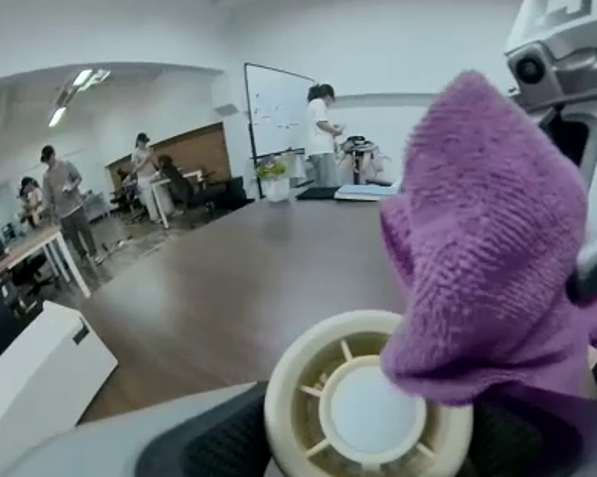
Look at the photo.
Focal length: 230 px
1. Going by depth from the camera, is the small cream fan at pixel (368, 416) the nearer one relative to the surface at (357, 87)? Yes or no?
Yes
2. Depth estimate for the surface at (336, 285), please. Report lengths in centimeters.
32.0cm
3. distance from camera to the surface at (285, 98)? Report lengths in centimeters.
249.9cm
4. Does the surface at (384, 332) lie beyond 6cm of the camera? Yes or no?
Yes
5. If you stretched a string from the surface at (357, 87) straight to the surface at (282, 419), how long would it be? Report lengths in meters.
3.386m
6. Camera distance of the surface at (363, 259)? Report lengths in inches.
14.7in
